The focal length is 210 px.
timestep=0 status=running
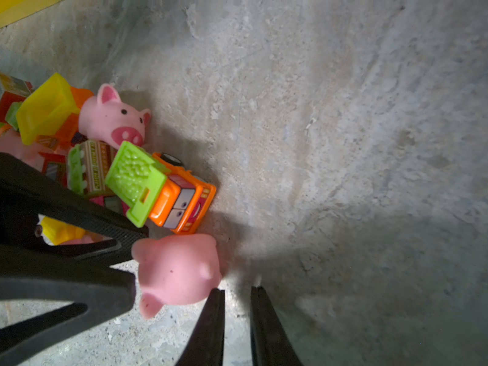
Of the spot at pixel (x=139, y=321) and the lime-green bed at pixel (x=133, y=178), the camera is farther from the spot at pixel (x=139, y=321).
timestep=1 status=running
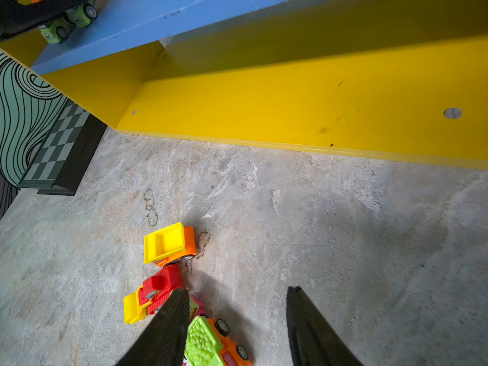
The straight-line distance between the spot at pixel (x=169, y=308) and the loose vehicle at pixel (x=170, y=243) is thirteen centimetres.
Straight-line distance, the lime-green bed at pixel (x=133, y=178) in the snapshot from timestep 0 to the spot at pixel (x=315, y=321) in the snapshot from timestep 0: ten centimetres.
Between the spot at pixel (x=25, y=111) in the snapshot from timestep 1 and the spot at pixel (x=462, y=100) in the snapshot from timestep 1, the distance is eighty-one centimetres.
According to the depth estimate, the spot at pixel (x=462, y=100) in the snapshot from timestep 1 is sixteen centimetres from the camera.
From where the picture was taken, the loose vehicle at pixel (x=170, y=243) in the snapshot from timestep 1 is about twenty centimetres away.
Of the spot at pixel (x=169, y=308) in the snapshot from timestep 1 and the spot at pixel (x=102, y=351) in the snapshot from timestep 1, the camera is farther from the spot at pixel (x=102, y=351) in the snapshot from timestep 1.
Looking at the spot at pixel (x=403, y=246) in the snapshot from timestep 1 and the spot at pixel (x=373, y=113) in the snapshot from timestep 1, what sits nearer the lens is the spot at pixel (x=403, y=246) in the snapshot from timestep 1.
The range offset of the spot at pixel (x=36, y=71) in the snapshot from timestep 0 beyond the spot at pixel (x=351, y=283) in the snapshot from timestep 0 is ten centimetres.
